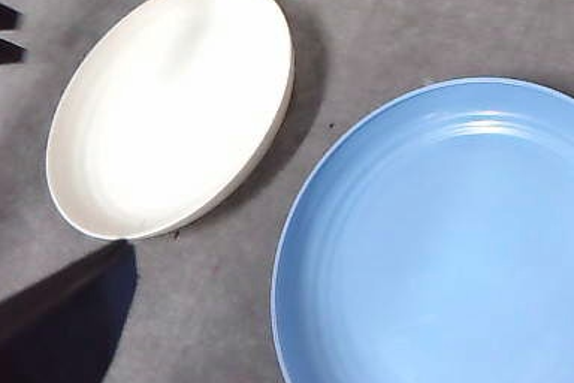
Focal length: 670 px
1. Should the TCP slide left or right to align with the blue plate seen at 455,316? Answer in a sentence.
Relative to the gripper, the blue plate seen at 455,316 is on the right.
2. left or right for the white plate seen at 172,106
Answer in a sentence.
Measured against the claw, the white plate seen at 172,106 lies left.
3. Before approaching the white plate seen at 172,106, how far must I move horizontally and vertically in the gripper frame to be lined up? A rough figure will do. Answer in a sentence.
Aligning the claw with the white plate seen at 172,106 in gripper coordinates takes 0.15 m to the left and 0.11 m down.
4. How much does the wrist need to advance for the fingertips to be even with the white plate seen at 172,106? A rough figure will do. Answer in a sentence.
The forward offset of the white plate seen at 172,106 from the gripper's fingertips along the tool axis is 0.34 m.
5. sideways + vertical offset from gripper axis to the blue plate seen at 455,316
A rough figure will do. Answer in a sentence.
In the end effector's frame, pointing the fingers straight at the blue plate seen at 455,316 calls for a shift of 0.03 m to the right and 0.15 m down.
